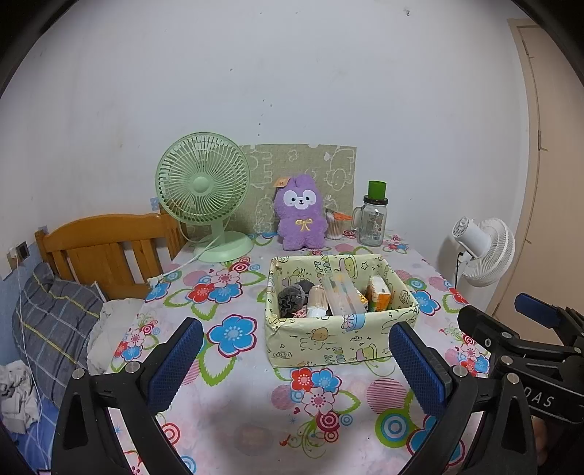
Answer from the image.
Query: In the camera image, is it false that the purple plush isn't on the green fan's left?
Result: no
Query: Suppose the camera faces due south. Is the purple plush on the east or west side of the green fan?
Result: west
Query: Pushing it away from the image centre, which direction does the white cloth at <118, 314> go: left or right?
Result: left
